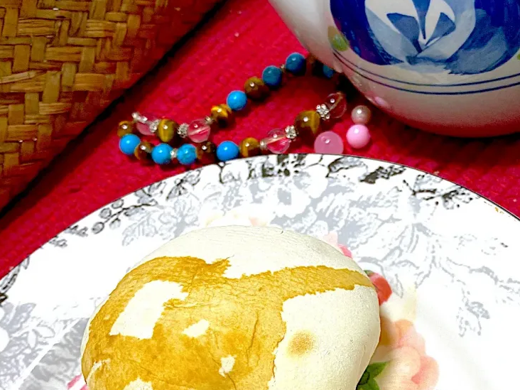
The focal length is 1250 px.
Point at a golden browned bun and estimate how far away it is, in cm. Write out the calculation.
Position in the image: (232, 346)
Endpoints: (90, 386), (377, 302)
Size in pixels = sqrt((377 - 90)^2 + (386 - 302)^2) = 299 px
Physical size ≈ 7.2 cm
Distance from the camera = focal length * physical size / size in pixels = 1250 * 7.2 / 299 = 30.1 cm
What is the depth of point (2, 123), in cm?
39.9
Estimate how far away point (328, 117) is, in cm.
40.4
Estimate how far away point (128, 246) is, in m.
0.364
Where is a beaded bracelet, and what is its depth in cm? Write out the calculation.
Position in the image: (238, 104)
Endpoints: (119, 145), (367, 106)
Size in pixels = sqrt((367 - 119)^2 + (145 - 106)^2) = 251 px
Physical size ≈ 8.3 cm
Distance from the camera = focal length * physical size / size in pixels = 1250 * 8.3 / 251 = 41.3 cm
